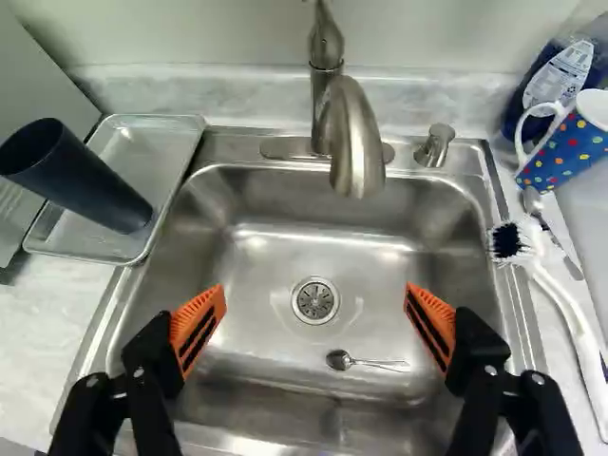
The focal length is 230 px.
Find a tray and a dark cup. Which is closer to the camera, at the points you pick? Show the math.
Tray: pixel (148, 147), depth ≈ 47.4 cm
Dark cup: pixel (68, 170), depth ≈ 26.2 cm
Depths: 26.2 < 47.4
Answer: dark cup
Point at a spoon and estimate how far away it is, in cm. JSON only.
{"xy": [338, 360], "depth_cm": 47.8}
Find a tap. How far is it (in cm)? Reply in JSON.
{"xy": [345, 135], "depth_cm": 19.6}
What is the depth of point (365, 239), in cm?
57.2
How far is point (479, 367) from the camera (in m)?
0.11
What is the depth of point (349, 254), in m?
0.57
